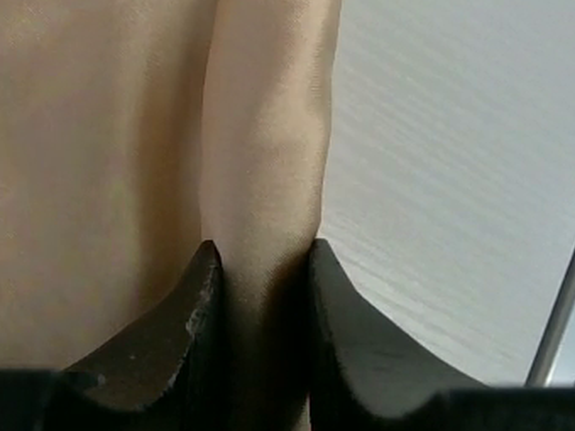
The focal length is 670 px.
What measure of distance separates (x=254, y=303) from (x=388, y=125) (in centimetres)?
7.3

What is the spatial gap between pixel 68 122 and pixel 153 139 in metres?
0.020

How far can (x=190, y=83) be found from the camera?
16.4cm

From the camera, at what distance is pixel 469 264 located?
0.182m

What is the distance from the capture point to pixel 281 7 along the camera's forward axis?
0.146 metres

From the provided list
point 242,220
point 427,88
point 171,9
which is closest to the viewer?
point 242,220

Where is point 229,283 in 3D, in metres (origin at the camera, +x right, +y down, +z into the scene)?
(-0.012, 0.013, 0.133)

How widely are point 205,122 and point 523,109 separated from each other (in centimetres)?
10.0

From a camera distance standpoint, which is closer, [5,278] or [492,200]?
[5,278]

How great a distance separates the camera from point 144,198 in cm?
15.7

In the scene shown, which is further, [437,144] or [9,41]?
[437,144]

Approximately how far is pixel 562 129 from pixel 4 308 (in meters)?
0.161

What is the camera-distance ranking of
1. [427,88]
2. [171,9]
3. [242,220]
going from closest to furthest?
[242,220] → [171,9] → [427,88]

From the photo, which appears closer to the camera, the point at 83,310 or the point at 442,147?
the point at 83,310

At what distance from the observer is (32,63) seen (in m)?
0.154

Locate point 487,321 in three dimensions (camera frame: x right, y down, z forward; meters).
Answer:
(0.054, 0.028, 0.181)

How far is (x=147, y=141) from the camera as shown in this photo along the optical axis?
0.159m

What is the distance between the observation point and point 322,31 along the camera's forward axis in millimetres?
149

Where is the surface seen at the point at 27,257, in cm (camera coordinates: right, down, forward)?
(-5.8, 0.9, 14.7)

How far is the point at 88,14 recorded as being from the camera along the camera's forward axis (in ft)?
0.525

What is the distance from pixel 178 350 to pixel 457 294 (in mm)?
108

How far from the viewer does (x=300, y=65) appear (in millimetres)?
146

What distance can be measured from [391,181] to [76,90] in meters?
0.084
